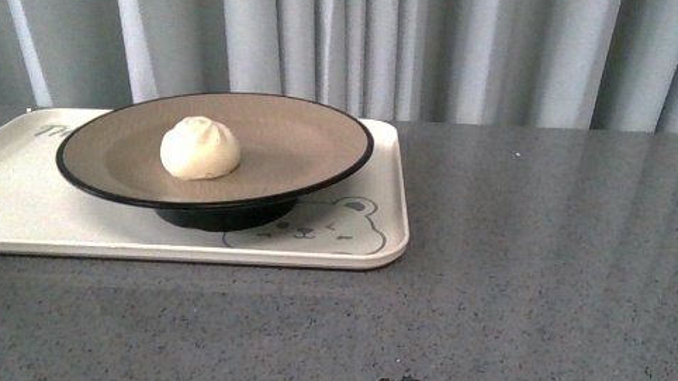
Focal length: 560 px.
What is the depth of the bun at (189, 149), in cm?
41.6
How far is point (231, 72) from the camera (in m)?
0.63
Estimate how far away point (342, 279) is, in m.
0.36
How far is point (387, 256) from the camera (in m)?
0.36
